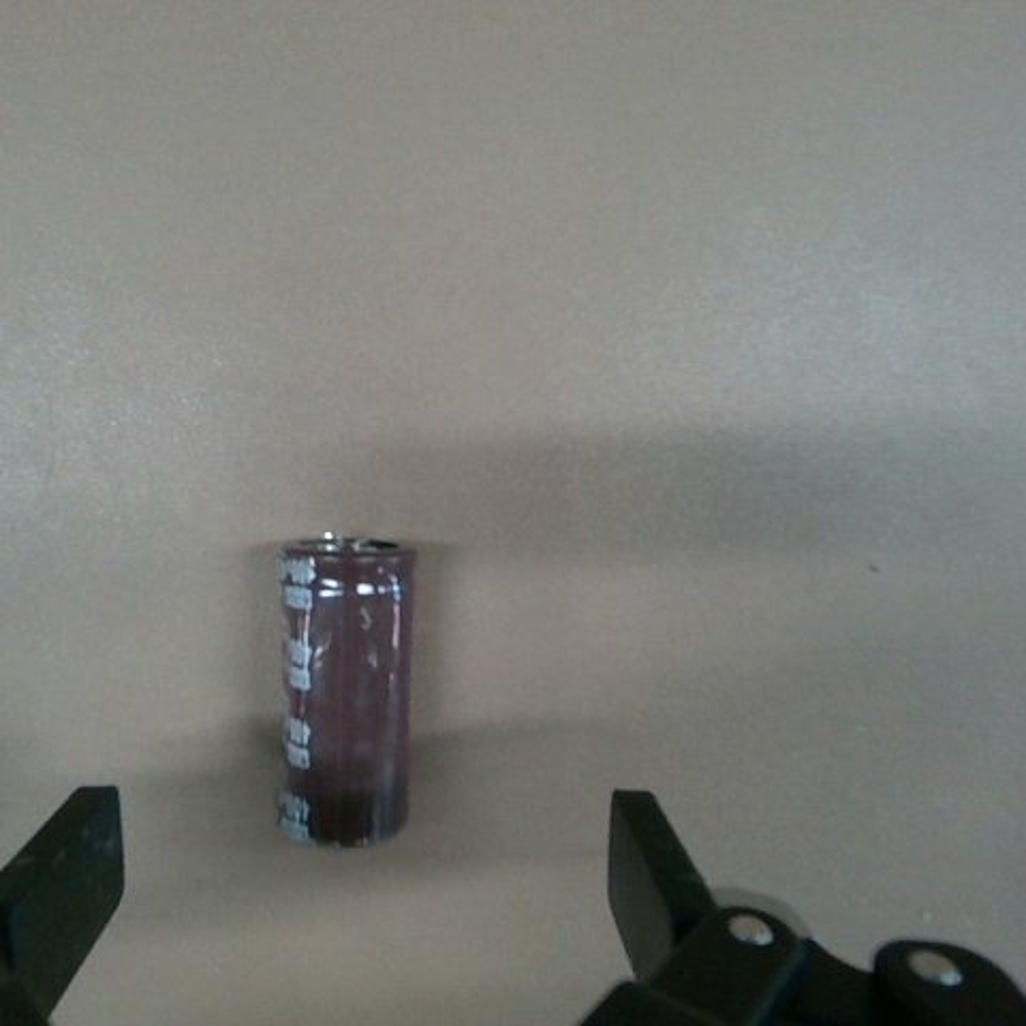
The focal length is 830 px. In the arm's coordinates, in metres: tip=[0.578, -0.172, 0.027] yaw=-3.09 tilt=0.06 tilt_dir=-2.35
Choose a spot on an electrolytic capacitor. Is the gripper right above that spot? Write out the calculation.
Electrolytic capacitor: pixel (349, 691)
Going straight down, the gripper lands at: (365, 826)
Offset right in the image ~ -0.003 m
Offset up in the image ~ 0.028 m
Image right, in the arm's axes = (cos(yaw), sin(yaw)) = (cos(-3.09), sin(-3.09)) = (-0.999, -0.052)
Image up, in the arm's axes = (-sin(yaw), cos(yaw)) = (0.052, -0.999)
Move = offset right * image right + offset up * image up = -0.003 * (-0.999, -0.052) + 0.028 * (0.052, -0.999) = (0.004, -0.028) m
Target = tip + move = (0.578, -0.172) + (0.004, -0.028) = (0.582, -0.200) m
Distance to move = sqrt(0.004**2 + (-0.028)**2) = 0.028 m
Lined up (within 0.02 m)? 0.028 >= 0.02, so no
